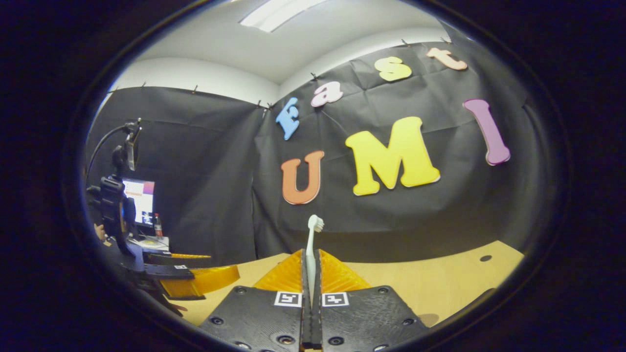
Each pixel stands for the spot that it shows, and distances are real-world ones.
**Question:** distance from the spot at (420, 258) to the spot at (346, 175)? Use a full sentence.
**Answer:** Measured point to point, the spot at (420, 258) and the spot at (346, 175) are 515 millimeters apart.

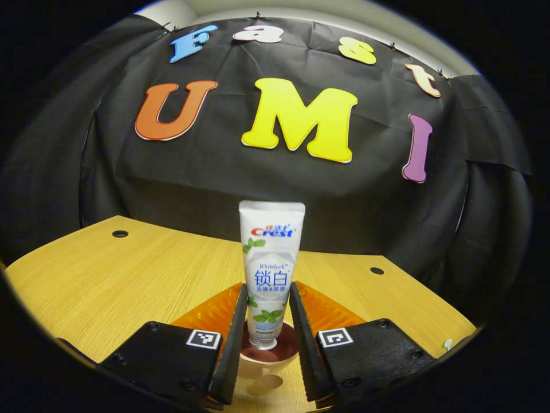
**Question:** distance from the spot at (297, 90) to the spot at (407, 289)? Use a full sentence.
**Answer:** Measured point to point, the spot at (297, 90) and the spot at (407, 289) are 778 millimeters apart.

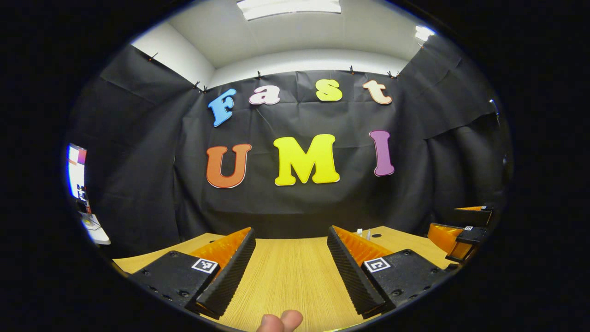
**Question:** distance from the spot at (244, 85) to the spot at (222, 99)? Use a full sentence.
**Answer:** Measured point to point, the spot at (244, 85) and the spot at (222, 99) are 158 millimeters apart.

